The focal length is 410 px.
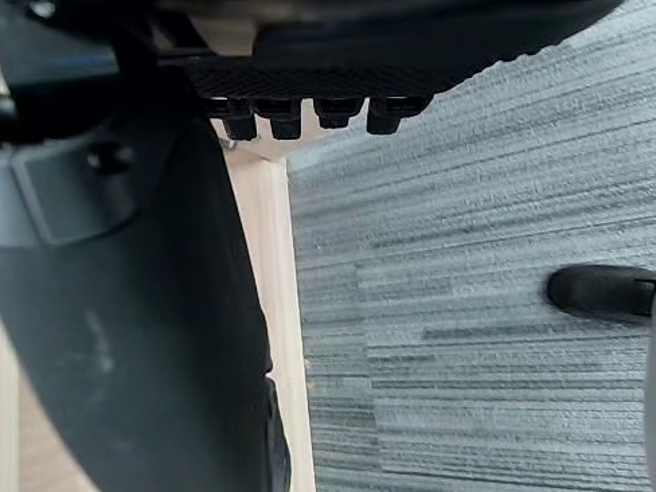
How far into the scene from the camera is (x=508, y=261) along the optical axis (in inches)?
22.12

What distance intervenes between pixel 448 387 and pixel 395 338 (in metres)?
0.098

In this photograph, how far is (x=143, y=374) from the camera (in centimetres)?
6.1

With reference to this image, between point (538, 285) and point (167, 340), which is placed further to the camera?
point (538, 285)

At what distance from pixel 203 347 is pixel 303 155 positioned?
0.691 meters

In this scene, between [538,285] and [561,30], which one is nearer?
[561,30]

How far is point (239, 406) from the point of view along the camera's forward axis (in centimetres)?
7.6

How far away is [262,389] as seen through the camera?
86 millimetres

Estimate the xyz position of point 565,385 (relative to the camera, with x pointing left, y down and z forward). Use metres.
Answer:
(-0.298, 0.174, 0.529)

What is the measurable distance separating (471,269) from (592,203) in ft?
0.558

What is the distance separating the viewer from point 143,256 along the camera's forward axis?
2.20 inches

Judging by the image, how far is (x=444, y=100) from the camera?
609 millimetres

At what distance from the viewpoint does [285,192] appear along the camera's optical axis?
73.1cm

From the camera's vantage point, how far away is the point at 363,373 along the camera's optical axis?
659mm

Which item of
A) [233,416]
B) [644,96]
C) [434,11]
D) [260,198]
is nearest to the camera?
[434,11]

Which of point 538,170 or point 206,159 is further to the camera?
point 538,170

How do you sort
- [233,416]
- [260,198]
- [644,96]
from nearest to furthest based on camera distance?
[233,416]
[644,96]
[260,198]

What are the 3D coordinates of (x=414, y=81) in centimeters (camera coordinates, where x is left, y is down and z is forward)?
(-1.6, -3.1, 7.4)

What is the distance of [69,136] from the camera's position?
4.9 cm

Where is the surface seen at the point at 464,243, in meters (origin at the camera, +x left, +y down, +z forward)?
(-0.196, -0.004, 0.590)

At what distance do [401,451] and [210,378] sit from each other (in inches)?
25.02

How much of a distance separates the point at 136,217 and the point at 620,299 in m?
0.554

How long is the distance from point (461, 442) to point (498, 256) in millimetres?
263
